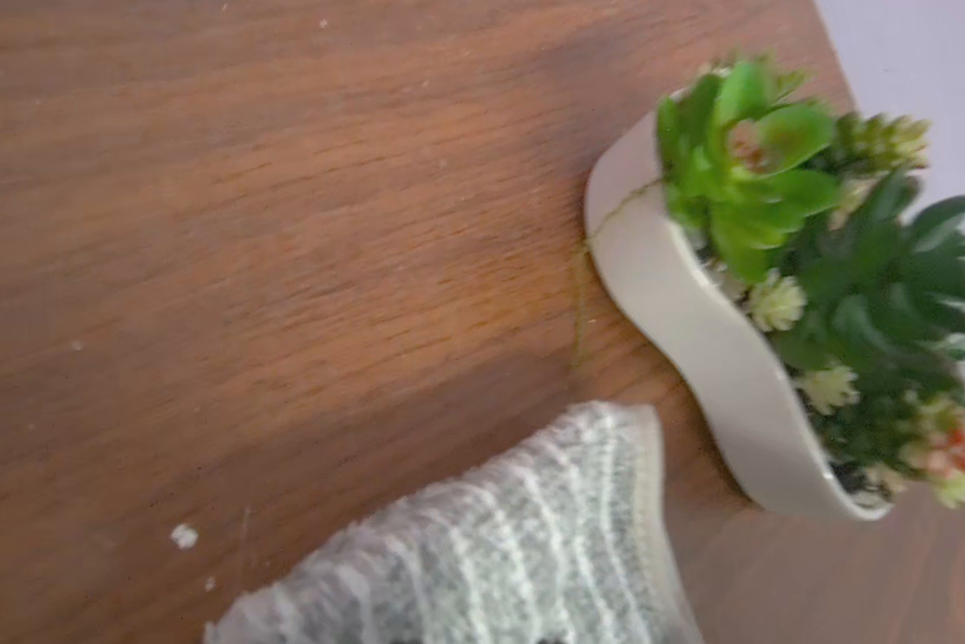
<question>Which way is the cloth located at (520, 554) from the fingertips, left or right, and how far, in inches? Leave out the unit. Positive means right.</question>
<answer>0.5</answer>
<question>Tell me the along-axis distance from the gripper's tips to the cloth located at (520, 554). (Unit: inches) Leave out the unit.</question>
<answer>1.6</answer>
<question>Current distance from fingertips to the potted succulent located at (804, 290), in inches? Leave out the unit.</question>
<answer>5.5</answer>
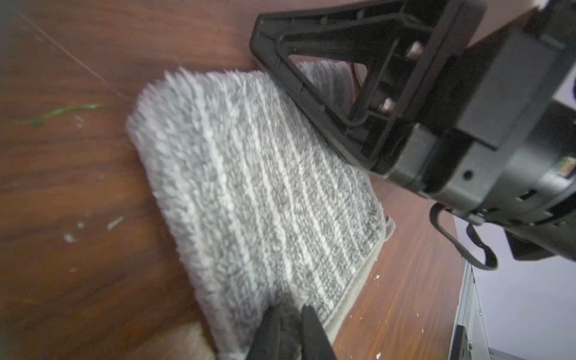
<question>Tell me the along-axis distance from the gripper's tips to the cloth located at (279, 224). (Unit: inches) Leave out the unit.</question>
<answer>0.8</answer>
